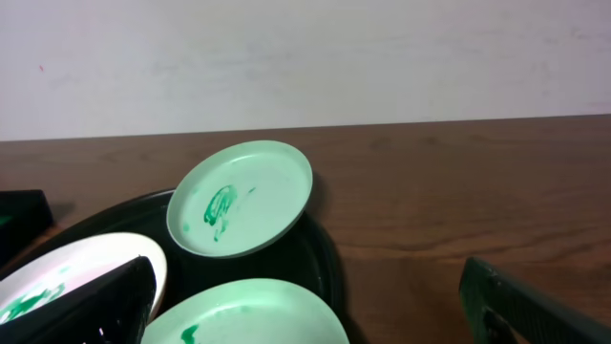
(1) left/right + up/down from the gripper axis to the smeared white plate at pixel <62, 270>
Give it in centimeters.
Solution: left by 26.0 centimeters; down by 16.4 centimeters
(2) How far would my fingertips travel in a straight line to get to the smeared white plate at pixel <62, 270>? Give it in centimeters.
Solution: 35.7 centimeters
